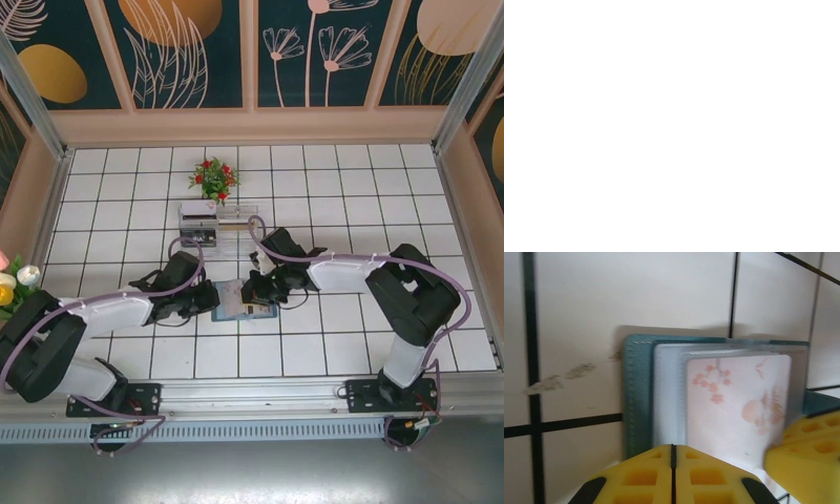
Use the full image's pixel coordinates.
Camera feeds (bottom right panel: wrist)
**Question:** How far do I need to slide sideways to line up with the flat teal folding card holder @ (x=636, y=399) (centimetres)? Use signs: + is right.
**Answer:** -1.7

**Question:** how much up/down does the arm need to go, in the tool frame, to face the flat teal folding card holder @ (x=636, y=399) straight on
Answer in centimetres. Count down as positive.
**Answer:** -2.3

